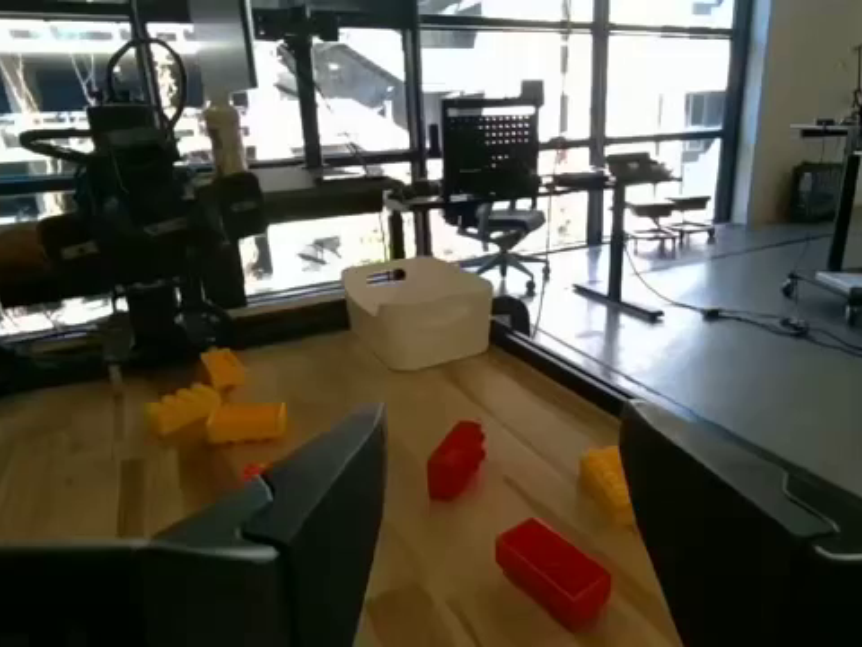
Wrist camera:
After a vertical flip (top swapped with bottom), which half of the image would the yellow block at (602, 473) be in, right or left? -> Right.
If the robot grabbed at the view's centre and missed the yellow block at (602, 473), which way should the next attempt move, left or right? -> Right.
